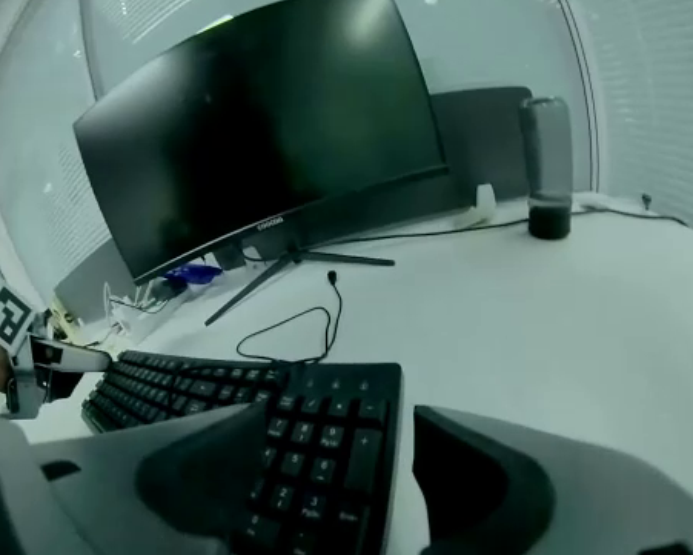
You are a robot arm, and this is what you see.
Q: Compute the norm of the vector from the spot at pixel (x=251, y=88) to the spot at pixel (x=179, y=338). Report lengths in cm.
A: 42.6
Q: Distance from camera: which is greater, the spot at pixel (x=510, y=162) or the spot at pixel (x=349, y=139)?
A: spot at pixel (x=510, y=162)
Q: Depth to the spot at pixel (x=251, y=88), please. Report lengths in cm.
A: 28.0
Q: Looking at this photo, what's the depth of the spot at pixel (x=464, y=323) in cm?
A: 20.9
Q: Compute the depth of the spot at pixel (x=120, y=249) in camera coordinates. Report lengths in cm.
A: 33.0
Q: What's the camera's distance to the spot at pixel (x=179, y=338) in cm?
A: 34.0
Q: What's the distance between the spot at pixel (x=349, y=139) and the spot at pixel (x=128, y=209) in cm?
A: 40.2
